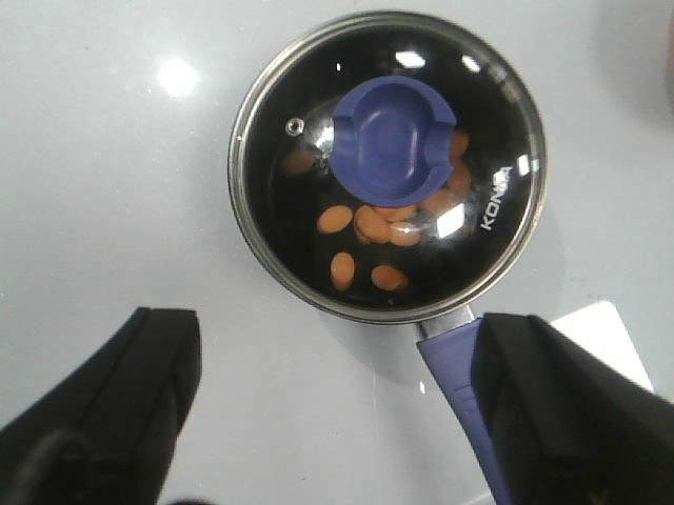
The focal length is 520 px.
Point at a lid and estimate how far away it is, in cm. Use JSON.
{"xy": [387, 149], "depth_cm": 23.8}
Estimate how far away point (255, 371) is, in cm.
35.9
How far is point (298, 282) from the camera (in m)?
0.28
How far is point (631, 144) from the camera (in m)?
0.37
